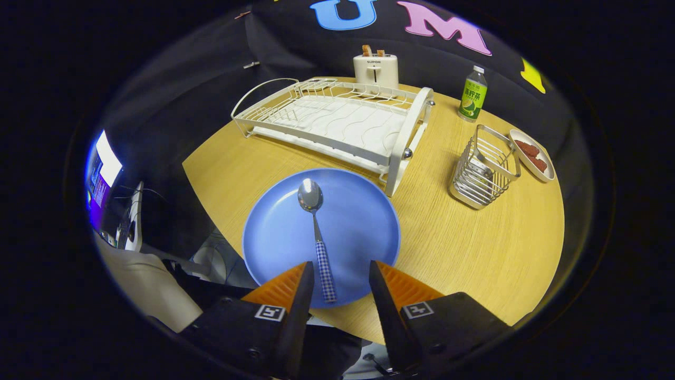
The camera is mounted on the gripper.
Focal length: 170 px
**Camera-to-white dish rack range (centimetres)? Number only.**
33.3

**Which is further off, the surface at (225, 250) or the white toaster?**
surface at (225, 250)

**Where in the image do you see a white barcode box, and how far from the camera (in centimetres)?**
not in this picture

**At which pixel can you see the blue plate, and how far away, in centimetres?**
(364, 221), 19.7 cm

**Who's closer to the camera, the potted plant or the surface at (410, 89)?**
can't see any potted plant

